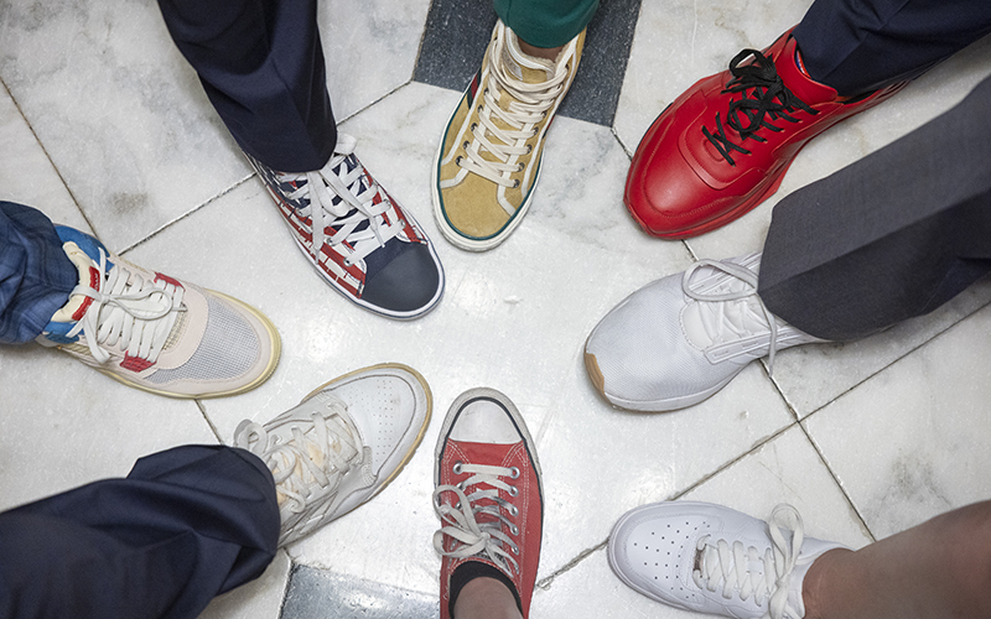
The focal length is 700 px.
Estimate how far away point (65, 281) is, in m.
0.58
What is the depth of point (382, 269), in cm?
67.8
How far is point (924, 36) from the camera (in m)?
0.56
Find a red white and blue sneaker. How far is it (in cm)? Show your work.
Pixel: (159, 327)
Edge pixels: (69, 295), (273, 369)
Apparent size = √((273 − 69)² + (369 − 295)²) = 217 px
Actual size ≈ 19.9 cm
Depth = focal length × actual size ÷ apparent size = 700 × 19.9 ÷ 217 = 64.2 cm
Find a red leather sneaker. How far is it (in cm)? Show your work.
Pixel: (731, 140)
Edge pixels: (632, 212), (904, 83)
Apparent size = √((904 − 632)² + (212 − 83)²) = 301 px
Actual size ≈ 28.9 cm
Depth = focal length × actual size ÷ apparent size = 700 × 28.9 ÷ 301 = 67.2 cm
